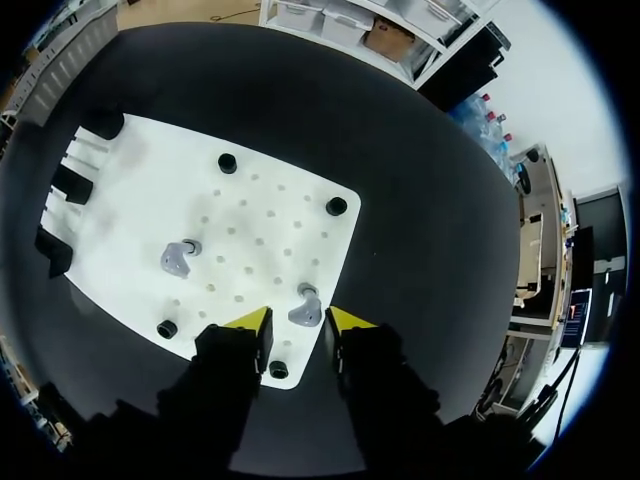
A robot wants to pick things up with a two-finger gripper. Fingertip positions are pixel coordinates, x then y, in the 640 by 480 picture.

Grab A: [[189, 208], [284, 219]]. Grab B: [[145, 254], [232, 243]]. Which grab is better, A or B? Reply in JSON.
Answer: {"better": "B", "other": "misses"}

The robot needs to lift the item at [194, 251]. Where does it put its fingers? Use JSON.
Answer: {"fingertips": [[180, 206], [199, 310]]}

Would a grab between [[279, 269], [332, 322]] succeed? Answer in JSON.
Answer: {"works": true}

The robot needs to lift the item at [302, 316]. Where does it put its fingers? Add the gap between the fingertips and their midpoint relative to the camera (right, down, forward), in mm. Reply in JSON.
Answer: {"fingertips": [[290, 252], [305, 348]], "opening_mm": 65, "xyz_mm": [-6, 44, 129]}

